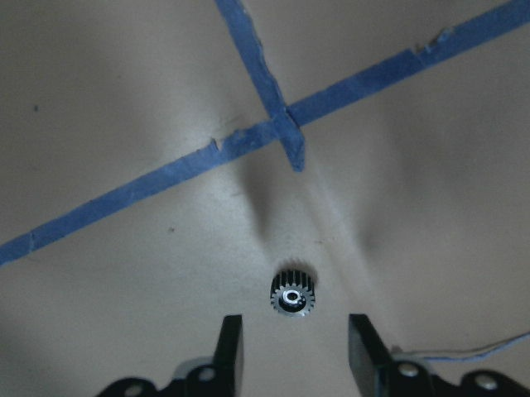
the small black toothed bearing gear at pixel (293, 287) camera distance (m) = 0.182
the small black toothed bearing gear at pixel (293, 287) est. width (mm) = 21
